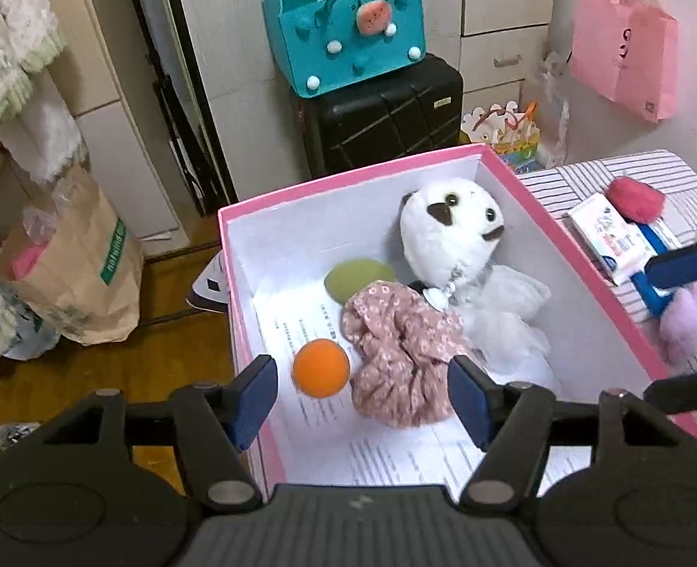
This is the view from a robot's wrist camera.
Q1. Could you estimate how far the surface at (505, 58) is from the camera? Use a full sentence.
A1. In this image, the depth of the surface at (505, 58) is roughly 112.5 cm.

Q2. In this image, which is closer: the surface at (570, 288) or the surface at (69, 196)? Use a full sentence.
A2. Out of the surface at (570, 288) and the surface at (69, 196), closest to the camera is the surface at (570, 288).

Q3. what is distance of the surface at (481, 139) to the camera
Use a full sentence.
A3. The camera sees the surface at (481, 139) at a depth of 119.3 cm.

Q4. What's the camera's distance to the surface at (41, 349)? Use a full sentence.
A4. Judging by eye, the surface at (41, 349) is 91.8 cm from the camera.

